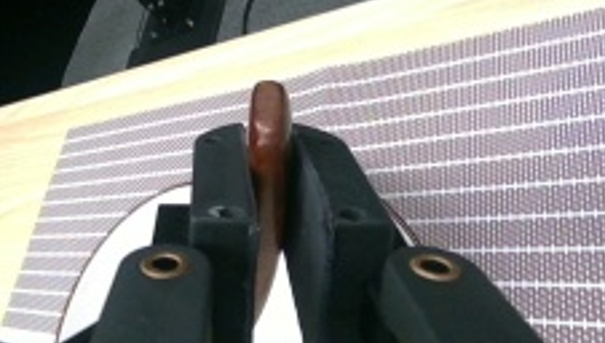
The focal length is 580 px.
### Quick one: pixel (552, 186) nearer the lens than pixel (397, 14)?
Yes.

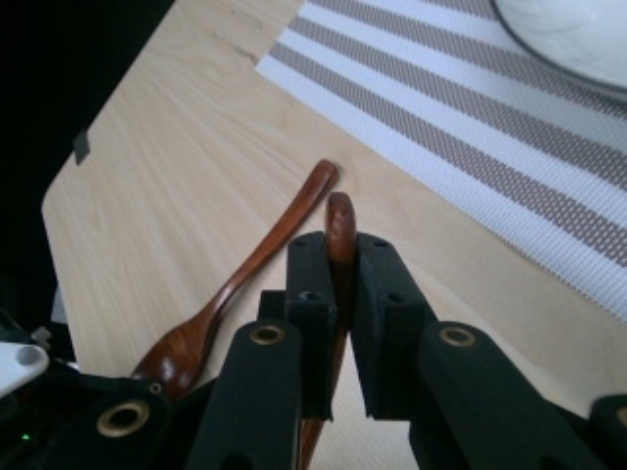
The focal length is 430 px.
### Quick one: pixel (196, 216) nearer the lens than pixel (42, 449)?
No.

